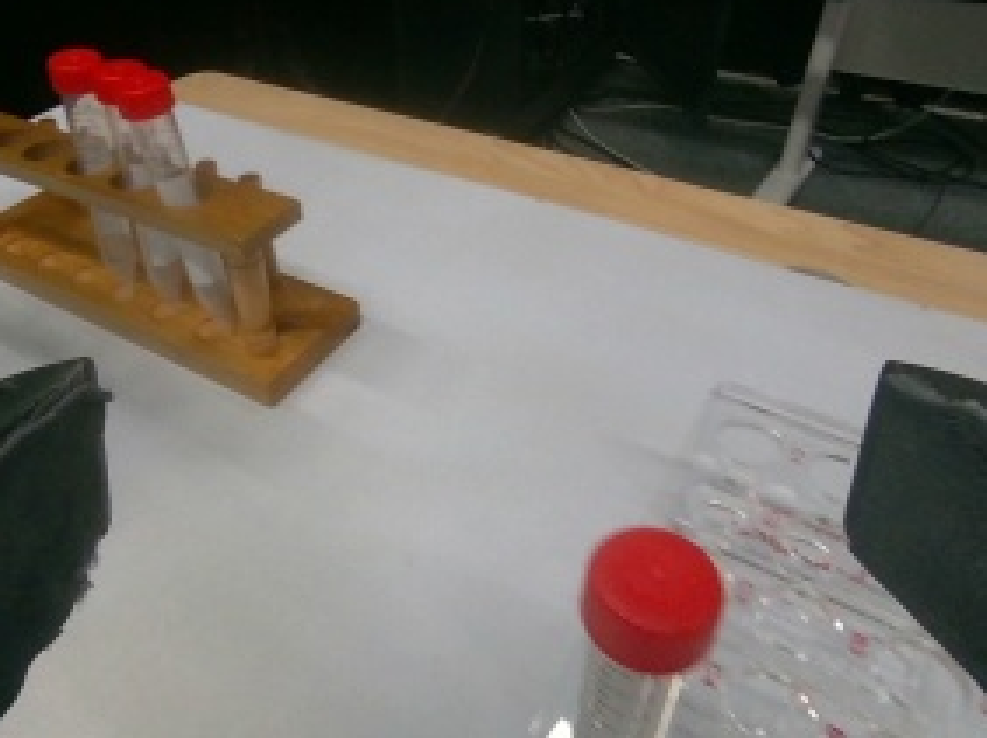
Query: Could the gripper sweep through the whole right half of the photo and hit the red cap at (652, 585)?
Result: yes
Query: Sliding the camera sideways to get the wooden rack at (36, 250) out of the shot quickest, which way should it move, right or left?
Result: right
